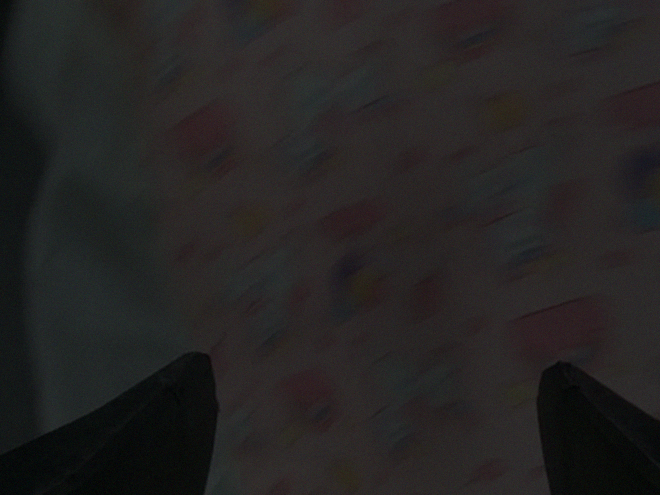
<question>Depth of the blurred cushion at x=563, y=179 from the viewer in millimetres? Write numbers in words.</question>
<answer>Two hundred fifty-nine millimetres</answer>
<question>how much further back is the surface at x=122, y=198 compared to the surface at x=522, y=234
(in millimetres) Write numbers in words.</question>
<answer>One hundred nine millimetres</answer>
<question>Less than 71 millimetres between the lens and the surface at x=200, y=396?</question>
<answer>Nope</answer>
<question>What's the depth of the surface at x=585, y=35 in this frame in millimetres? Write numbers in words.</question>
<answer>Two hundred sixty-five millimetres</answer>
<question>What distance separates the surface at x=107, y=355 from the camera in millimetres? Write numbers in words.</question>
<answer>Three hundred eighty-six millimetres</answer>
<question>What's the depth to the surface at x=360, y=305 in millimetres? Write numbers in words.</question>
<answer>Three hundred millimetres</answer>
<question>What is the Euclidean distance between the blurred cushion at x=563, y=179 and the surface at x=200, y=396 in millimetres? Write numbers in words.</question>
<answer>One hundred sixty-seven millimetres</answer>
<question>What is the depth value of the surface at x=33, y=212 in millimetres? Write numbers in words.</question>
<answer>Four hundred twenty-nine millimetres</answer>
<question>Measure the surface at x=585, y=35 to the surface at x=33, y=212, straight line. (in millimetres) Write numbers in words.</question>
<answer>Three hundred twelve millimetres</answer>
